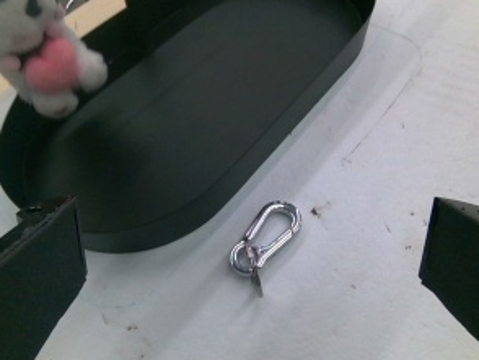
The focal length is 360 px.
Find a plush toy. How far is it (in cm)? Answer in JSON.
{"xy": [7, 31], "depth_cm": 15.9}
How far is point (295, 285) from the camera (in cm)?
17.9
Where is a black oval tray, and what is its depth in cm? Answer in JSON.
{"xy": [227, 62], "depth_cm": 26.7}
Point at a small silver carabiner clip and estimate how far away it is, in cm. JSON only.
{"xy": [258, 253], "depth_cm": 18.6}
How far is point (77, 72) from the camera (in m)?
0.193
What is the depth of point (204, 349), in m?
0.168
